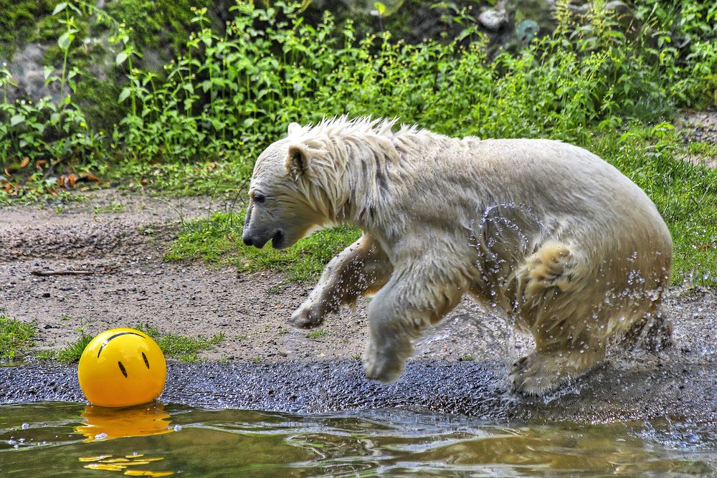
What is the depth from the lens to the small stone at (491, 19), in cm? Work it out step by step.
Edges: (477, 19), (508, 19)
Physical size parallel to the image plane ≈ 36.6 cm
Size in the image = 508 − 477 = 31 px
Focal length ≈ 1620 px
Distance = focal length × physical size ÷ size in the image = 1620 × 36.6 ÷ 31 = 1912.6 cm
